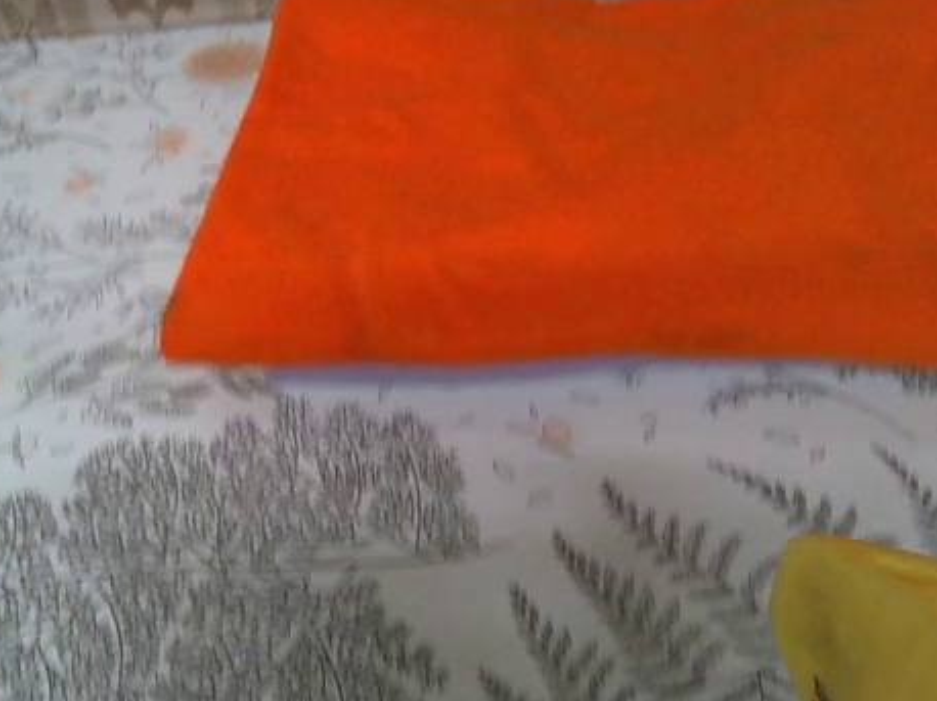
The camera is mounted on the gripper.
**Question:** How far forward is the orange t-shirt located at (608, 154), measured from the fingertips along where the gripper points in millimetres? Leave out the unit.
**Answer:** 160

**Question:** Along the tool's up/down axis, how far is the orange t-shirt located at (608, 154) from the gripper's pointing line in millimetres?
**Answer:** up 5

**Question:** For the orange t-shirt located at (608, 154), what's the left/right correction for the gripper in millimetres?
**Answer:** right 72

